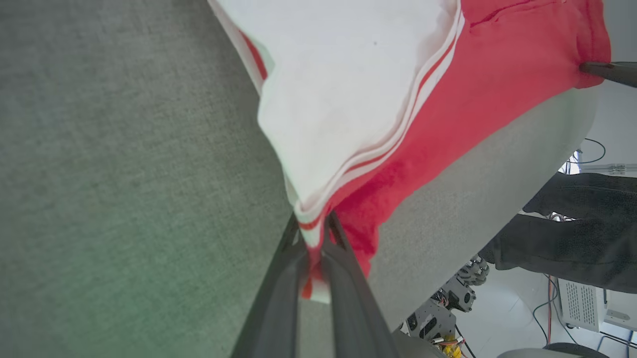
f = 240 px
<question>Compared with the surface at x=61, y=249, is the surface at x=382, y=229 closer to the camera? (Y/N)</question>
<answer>N</answer>
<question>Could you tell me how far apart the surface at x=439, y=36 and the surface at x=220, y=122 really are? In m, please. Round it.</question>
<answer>0.14 metres</answer>
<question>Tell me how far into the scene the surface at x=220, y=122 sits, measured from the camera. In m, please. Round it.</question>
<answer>0.11 metres</answer>
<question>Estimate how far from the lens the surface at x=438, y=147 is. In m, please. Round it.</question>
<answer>0.17 metres</answer>
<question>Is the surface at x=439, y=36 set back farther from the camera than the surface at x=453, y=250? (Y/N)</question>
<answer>N</answer>
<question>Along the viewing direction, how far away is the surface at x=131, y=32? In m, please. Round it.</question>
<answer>0.09 metres</answer>
